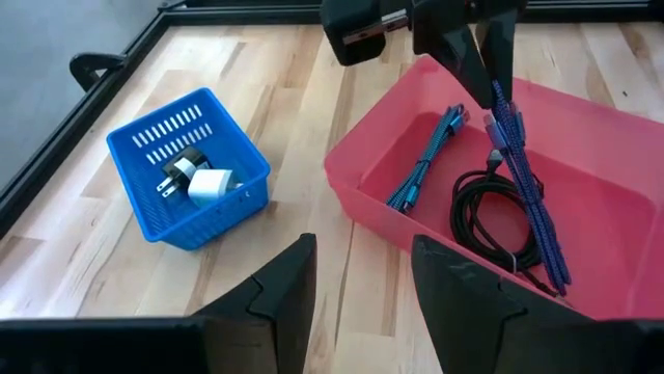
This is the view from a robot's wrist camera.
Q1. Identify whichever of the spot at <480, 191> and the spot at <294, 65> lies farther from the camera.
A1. the spot at <294, 65>

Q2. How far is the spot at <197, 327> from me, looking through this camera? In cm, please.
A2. about 3.4cm

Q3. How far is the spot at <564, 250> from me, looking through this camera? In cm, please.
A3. about 28.0cm

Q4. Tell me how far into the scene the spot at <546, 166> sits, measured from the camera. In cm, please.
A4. about 32.8cm

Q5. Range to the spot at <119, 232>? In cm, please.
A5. about 33.6cm

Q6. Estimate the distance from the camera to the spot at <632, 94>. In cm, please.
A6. about 37.3cm

